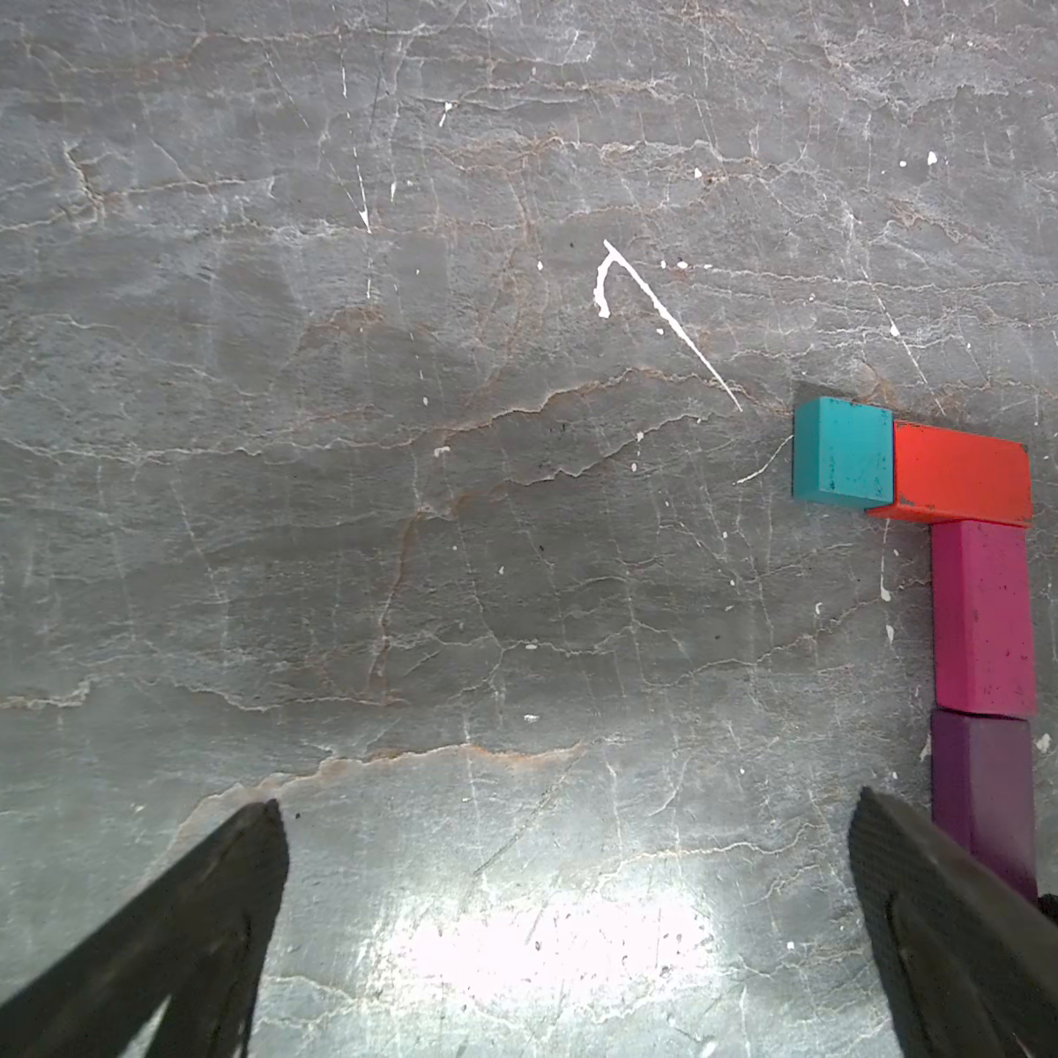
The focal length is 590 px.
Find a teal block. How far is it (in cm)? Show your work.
Position in the image: (845, 435)
Endpoints: (843, 400), (843, 505)
Apparent size = 505 - 400 = 105 px
Actual size ≈ 3.3 cm
Depth = focal length × actual size / apparent size = 590 × 3.3 / 105 = 18.5 cm
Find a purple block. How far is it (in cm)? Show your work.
Position in the image: (979, 747)
Endpoints: (932, 805), (1032, 802)
Apparent size = √((1032 - 932)² + (805 - 802)²) = 100 px
Actual size ≈ 3.2 cm
Depth = focal length × actual size / apparent size = 590 × 3.2 / 100 = 18.9 cm
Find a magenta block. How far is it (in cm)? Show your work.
Position in the image: (979, 567)
Endpoints: (933, 621), (1030, 617)
Apparent size = √((1030 - 933)² + (621 - 617)²) = 97 px
Actual size ≈ 3.3 cm
Depth = focal length × actual size / apparent size = 590 × 3.3 / 97 = 20.1 cm
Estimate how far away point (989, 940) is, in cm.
6.7
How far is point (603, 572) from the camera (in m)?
0.182
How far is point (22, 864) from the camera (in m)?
0.135
